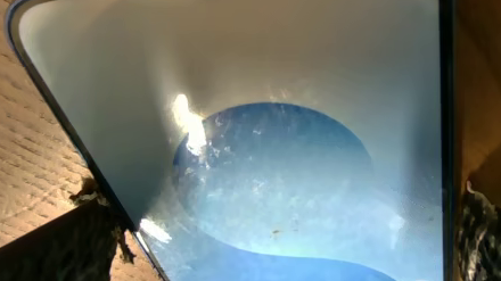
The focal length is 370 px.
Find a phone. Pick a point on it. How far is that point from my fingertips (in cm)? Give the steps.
Where the fingertips would meet: pixel (286, 221), depth ≈ 9.5 cm
Phone: pixel (238, 66), depth ≈ 6.9 cm
Forward = object depth − fingertip depth = 6.9 − 9.5 = -2.6 cm
Right of the fingertips ≈ -0.9 cm
Down from the fingertips ≈ -3.8 cm
Distance = √(forward² + right² + down²) = √((-2.6)² + (-0.9)² + (-3.8)²) = 4.7 cm
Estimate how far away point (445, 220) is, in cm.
8.8
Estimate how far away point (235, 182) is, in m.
0.081
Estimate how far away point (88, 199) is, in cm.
8.8
